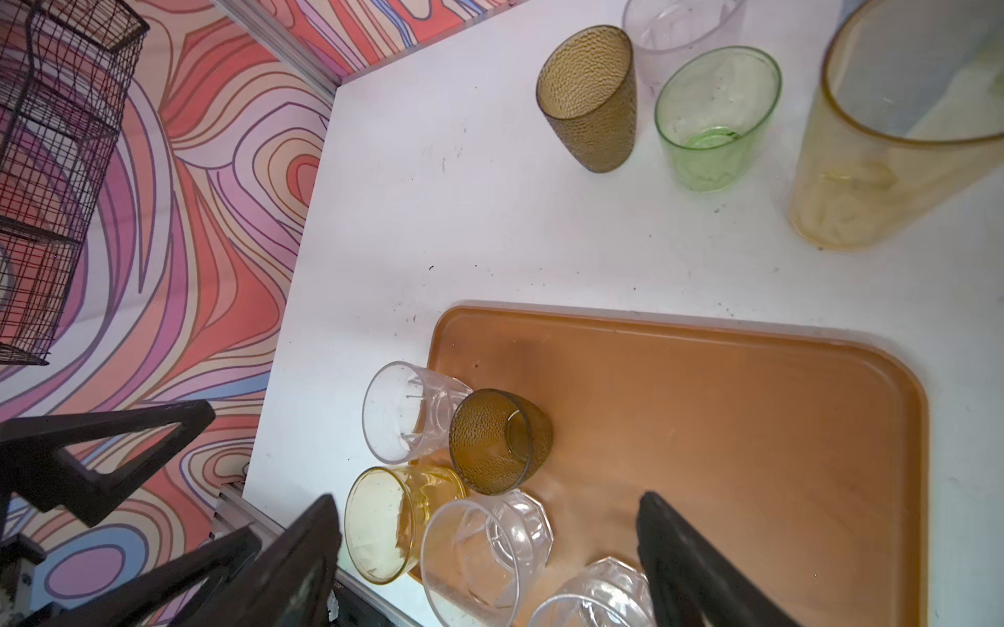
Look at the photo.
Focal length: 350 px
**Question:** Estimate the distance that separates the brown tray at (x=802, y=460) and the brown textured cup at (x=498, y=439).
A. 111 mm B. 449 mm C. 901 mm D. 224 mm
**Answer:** D

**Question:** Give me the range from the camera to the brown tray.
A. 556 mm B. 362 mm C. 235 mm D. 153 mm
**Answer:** C

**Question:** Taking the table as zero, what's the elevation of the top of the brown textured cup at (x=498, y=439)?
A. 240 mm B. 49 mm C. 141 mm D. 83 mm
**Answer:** D

